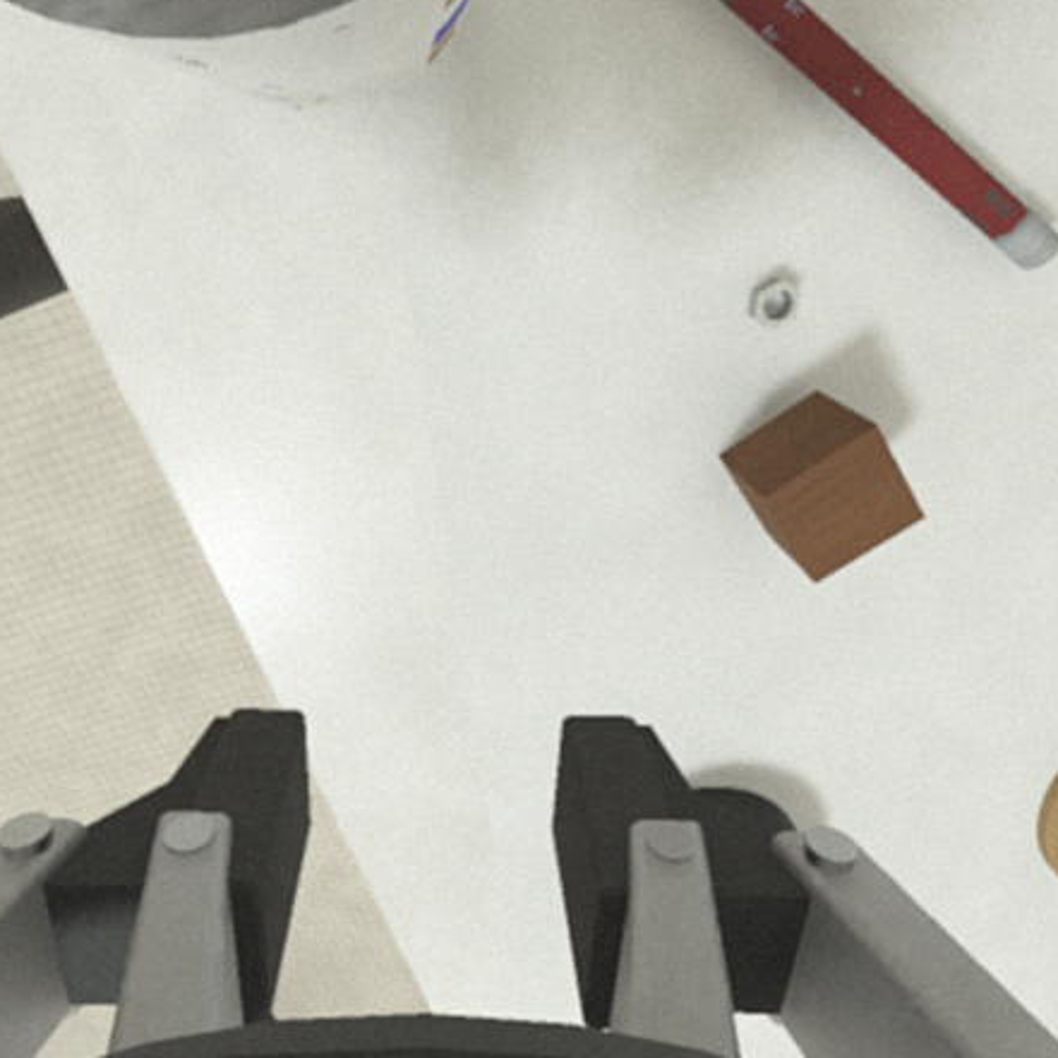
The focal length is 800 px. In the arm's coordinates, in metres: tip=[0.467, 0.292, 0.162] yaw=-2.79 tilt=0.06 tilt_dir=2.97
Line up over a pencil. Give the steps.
Pencil: pixel (869, 97)
Spot straight below the gripper: (416, 460)
Error right in the image ~ 0.090 m
Error up in the image ~ 0.082 m
Image right, in the arm's axes = (cos(yaw), sin(yaw)) = (cos(-2.79), sin(-2.79)) = (-0.939, -0.344)
Image up, in the arm's axes = (-sin(yaw), cos(yaw)) = (0.344, -0.939)
Move = error right * image right + error up * image up = 0.090 * (-0.939, -0.344) + 0.082 * (0.344, -0.939) = (-0.056, -0.108) m
Target = tip + move = (0.467, 0.292) + (-0.056, -0.108) = (0.411, 0.184) m
Length of the move = sqrt((-0.056)**2 + (-0.108)**2) = 0.122 m
Lined up before the move (within 0.02 m)? 0.122 >= 0.02, so no
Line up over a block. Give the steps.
Block: pixel (824, 485)
Spot straight below the gripper: (416, 460)
Error right in the image ~ 0.089 m
Error up in the image ~ 0.006 m, ignoring height (the point only appears below the landing spot because of the viewpoint)
Image right, in the arm's axes = (cos(yaw), sin(yaw)) = (cos(-2.79), sin(-2.79)) = (-0.939, -0.344)
Image up, in the arm's axes = (-sin(yaw), cos(yaw)) = (0.344, -0.939)
Move = error right * image right + error up * image up = 0.089 * (-0.939, -0.344) + 0.006 * (0.344, -0.939) = (-0.082, -0.036) m
Target = tip + move = (0.467, 0.292) + (-0.082, -0.036) = (0.385, 0.256) m
Length of the move = sqrt((-0.082)**2 + (-0.036)**2) = 0.090 m
Lined up before the move (within 0.02 m)? 0.090 >= 0.02, so no
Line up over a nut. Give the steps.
Nut: pixel (783, 310)
Spot straight below the gripper: (416, 460)
Error right in the image ~ 0.084 m
Error up in the image ~ 0.038 m
Image right, in the arm's axes = (cos(yaw), sin(yaw)) = (cos(-2.79), sin(-2.79)) = (-0.939, -0.344)
Image up, in the arm's axes = (-sin(yaw), cos(yaw)) = (0.344, -0.939)
Move = error right * image right + error up * image up = 0.084 * (-0.939, -0.344) + 0.038 * (0.344, -0.939) = (-0.066, -0.065) m
Target = tip + move = (0.467, 0.292) + (-0.066, -0.065) = (0.401, 0.227) m
Length of the move = sqrt((-0.066)**2 + (-0.065)**2) = 0.093 m
Lined up before the move (within 0.02 m)? 0.093 >= 0.02, so no
